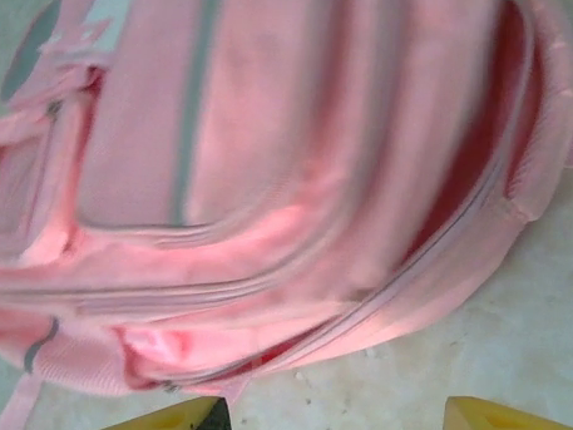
Can you measure the spot at (154, 349) to the backpack near (283, 179) (cm)? Round it.
Answer:
15 centimeters.
From the camera, how far is the backpack near (283, 179) (cm)? Round it.
Answer:
23 centimeters.
does the spot at (15, 59) exceed 89 centimeters in distance from the camera
Answer:
No.
The spot at (391, 243) or the spot at (79, 285), which one's closer?
Answer:
The spot at (391, 243).
Please report the distance between the lens and the spot at (294, 163). Report lengths in cm. Round it.
Answer:
23 centimeters.
I want to know how far the spot at (154, 349) is from the camera. Report lengths in cm. Round it.
Answer:
31 centimeters.
